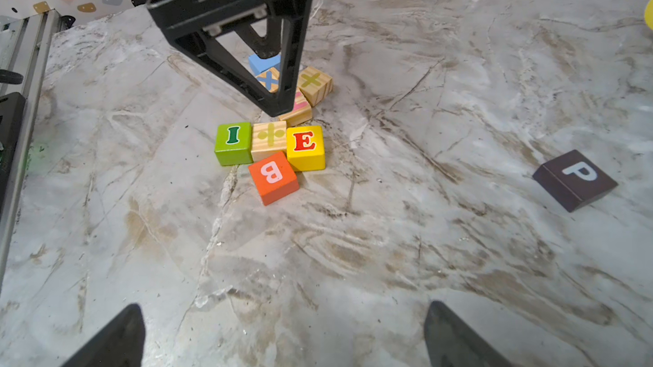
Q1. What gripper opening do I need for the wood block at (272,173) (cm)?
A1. 2.9

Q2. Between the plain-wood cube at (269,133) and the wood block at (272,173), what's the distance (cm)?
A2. 3.8

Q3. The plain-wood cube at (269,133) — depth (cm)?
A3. 25.3

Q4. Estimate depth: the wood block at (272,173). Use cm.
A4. 22.8

